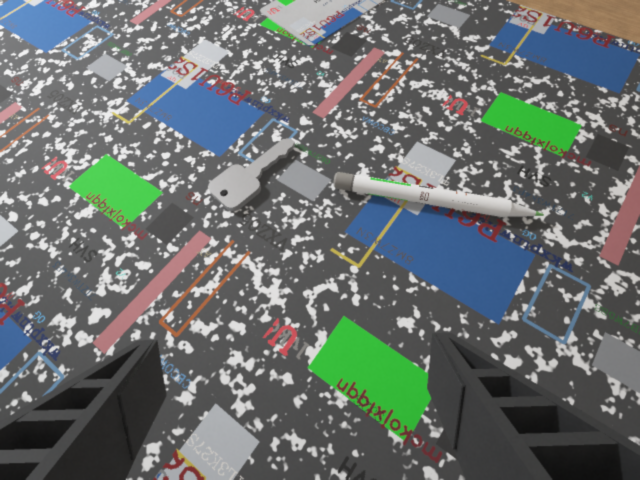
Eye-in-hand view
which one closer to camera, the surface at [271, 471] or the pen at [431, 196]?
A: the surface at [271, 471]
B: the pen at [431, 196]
A
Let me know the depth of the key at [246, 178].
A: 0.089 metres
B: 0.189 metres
B
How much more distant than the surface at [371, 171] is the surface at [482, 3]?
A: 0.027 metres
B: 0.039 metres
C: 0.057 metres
C
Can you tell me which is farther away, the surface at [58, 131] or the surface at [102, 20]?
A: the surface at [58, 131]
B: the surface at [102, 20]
B
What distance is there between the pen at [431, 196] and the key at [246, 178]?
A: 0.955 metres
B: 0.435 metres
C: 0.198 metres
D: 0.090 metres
D
